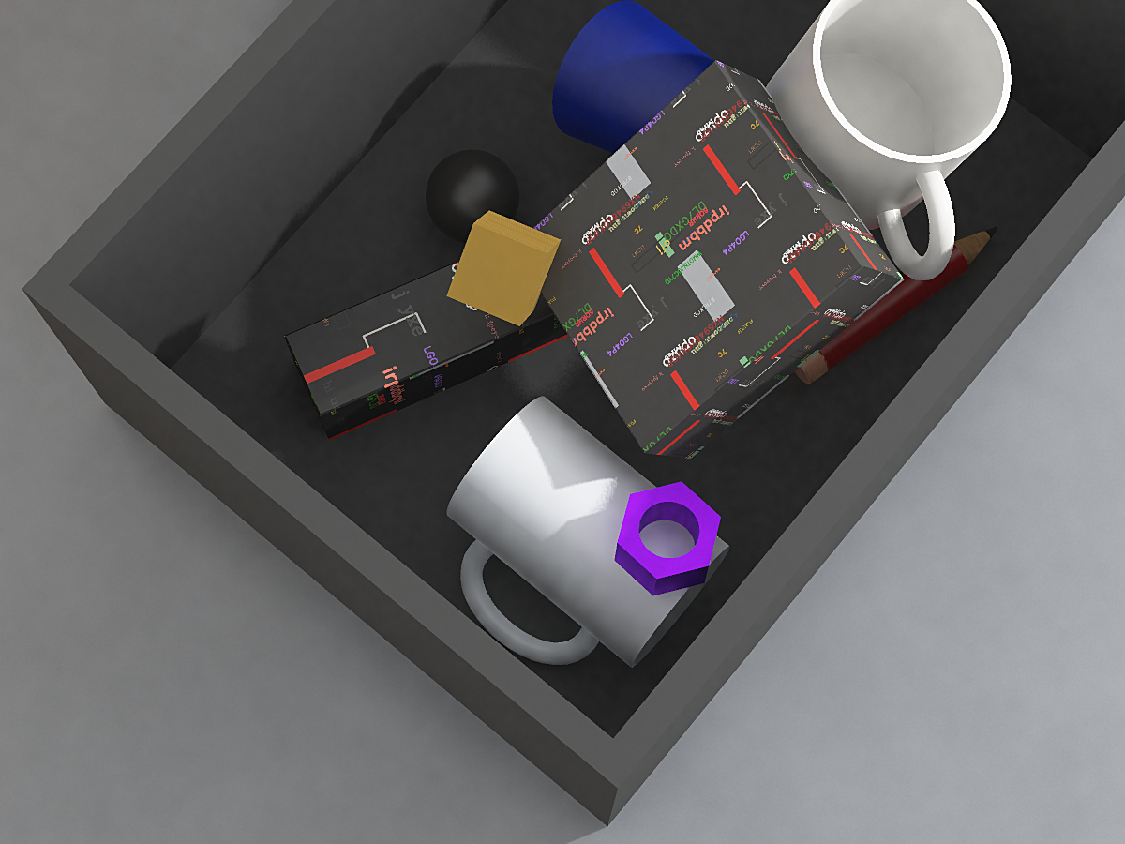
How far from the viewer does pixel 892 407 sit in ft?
2.880

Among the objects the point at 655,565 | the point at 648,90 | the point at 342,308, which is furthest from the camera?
the point at 342,308

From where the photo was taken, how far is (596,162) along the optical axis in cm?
108.1

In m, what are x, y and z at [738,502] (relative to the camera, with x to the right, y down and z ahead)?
(0.080, 0.036, 1.039)

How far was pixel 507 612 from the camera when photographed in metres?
1.026

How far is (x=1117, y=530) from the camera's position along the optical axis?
104.0cm

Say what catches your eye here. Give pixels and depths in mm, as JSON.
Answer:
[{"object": "cube", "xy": [503, 267], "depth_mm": 938}, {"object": "marker", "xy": [892, 308], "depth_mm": 1046}]

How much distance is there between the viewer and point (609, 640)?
3.180 feet

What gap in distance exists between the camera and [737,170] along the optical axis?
0.925 metres

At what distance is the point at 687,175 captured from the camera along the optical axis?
936mm

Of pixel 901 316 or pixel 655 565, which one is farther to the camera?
pixel 901 316

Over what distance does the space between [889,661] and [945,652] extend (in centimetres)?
2.6

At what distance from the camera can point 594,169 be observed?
1.080 meters

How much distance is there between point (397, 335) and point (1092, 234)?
331 millimetres

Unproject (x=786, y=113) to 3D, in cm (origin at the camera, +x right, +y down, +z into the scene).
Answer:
(9.3, -12.7, 94.8)

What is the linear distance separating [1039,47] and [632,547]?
305 mm

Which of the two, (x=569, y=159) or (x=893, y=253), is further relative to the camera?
(x=569, y=159)

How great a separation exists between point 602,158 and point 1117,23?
0.248 metres
